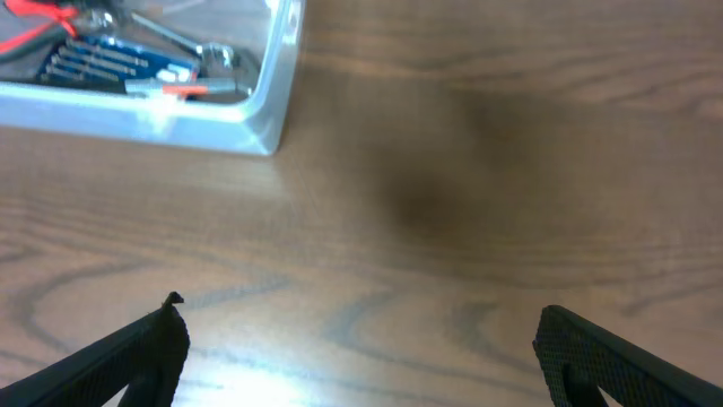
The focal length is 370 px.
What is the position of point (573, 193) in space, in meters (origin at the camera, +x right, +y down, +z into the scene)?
(0.177, -0.007, 0.300)

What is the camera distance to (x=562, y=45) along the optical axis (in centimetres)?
33.4

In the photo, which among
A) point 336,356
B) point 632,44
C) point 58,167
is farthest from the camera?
point 632,44

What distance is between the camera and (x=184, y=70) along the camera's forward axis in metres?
0.319

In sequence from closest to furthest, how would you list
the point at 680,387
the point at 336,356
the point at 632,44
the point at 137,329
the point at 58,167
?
the point at 680,387 < the point at 137,329 < the point at 336,356 < the point at 58,167 < the point at 632,44

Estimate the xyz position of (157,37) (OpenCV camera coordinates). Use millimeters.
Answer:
(-183, -149, 331)

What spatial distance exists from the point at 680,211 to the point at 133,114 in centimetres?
42.1

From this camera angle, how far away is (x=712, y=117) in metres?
0.318

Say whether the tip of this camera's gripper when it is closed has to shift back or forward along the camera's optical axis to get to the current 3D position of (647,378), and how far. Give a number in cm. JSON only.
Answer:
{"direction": "back", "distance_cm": 3.4}

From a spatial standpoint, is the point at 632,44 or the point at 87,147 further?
the point at 632,44

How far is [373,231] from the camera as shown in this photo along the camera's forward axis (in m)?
0.291

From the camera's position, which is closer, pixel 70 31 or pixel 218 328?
pixel 218 328

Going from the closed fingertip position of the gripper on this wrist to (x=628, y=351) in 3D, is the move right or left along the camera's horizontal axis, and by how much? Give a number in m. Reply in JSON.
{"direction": "right", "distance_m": 0.052}

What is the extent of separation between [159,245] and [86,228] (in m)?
0.062

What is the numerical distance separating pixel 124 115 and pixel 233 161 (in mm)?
83

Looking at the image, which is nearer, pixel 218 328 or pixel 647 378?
pixel 647 378

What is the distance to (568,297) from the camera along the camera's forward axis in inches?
11.02

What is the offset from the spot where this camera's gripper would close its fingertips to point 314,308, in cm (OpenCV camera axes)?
(-3.3, 4.5, 18.2)

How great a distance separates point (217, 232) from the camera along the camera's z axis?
289 mm

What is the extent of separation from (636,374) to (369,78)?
0.978 feet

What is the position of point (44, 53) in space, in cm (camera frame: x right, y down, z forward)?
(-26.6, -12.6, 30.8)

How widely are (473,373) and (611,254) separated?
14.5 centimetres

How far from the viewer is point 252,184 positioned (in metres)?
0.299

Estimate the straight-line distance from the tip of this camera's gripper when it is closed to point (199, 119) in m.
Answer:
0.175

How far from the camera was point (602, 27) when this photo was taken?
339 millimetres

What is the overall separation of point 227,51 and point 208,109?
0.141 metres

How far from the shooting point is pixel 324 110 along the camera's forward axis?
12.43 inches
